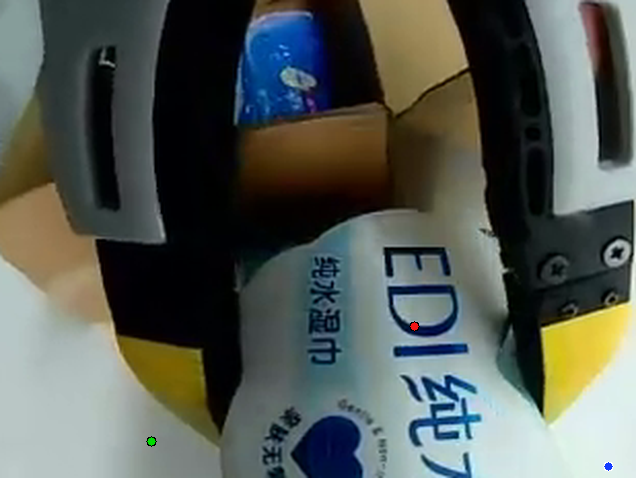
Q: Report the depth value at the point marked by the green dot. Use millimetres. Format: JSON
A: {"value_mm": 159}
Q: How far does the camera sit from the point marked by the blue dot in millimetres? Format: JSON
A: {"value_mm": 125}
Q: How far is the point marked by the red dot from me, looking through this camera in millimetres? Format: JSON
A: {"value_mm": 86}
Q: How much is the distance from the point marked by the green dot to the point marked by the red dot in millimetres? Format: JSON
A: {"value_mm": 133}
